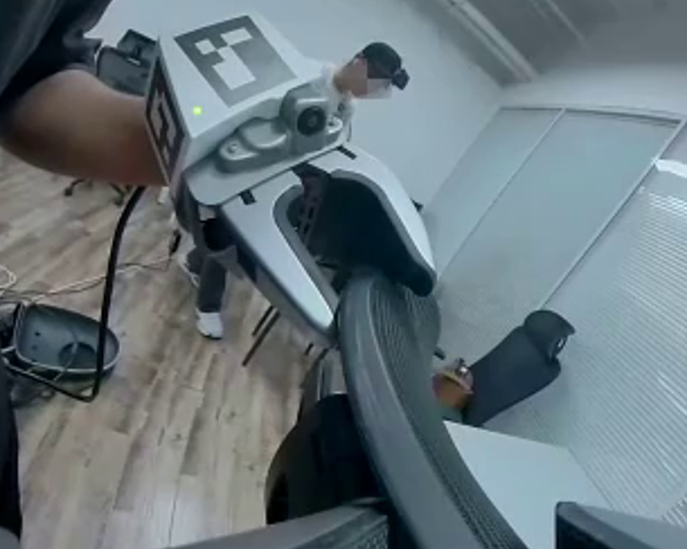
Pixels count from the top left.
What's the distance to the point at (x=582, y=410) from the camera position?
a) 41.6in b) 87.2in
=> a
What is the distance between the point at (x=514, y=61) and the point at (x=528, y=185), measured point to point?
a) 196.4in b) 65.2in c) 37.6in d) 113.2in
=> b
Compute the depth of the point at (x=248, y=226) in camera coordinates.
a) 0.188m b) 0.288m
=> a
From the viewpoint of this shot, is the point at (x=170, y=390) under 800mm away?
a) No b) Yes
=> a
